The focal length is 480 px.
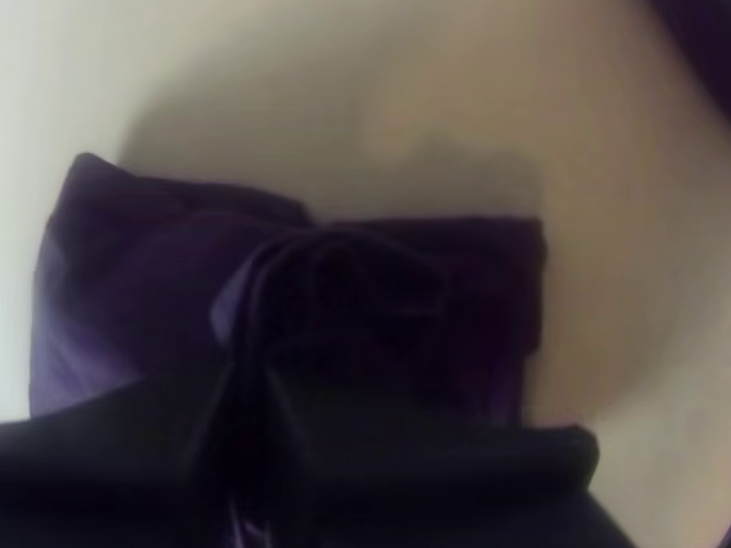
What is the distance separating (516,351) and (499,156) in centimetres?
9.3

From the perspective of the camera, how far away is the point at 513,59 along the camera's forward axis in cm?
22.2

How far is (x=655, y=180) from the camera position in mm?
205

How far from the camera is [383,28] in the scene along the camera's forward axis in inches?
9.41

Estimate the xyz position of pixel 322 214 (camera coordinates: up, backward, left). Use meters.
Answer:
(0.031, -0.251, 0.022)

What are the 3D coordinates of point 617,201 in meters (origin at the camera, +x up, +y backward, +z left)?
(0.031, -0.211, -0.125)

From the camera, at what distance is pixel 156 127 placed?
0.919 ft

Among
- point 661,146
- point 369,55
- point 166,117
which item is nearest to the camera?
point 661,146

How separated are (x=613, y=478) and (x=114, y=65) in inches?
16.17

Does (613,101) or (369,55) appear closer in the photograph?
(613,101)

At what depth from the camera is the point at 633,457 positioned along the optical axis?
209mm

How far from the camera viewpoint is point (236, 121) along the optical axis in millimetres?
264

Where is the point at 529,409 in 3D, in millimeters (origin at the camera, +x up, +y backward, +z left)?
(-64, -214, -80)

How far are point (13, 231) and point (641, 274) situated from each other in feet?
1.46

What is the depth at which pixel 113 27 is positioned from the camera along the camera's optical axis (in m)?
0.29

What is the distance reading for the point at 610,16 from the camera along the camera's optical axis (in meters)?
0.20

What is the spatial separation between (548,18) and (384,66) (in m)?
0.10

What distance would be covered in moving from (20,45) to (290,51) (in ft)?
0.96

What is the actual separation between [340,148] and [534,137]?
0.332ft

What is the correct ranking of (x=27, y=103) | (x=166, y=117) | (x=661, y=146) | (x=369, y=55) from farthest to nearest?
(x=27, y=103) > (x=166, y=117) > (x=369, y=55) > (x=661, y=146)

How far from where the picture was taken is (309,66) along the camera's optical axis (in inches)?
9.90

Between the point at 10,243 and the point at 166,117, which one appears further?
the point at 10,243
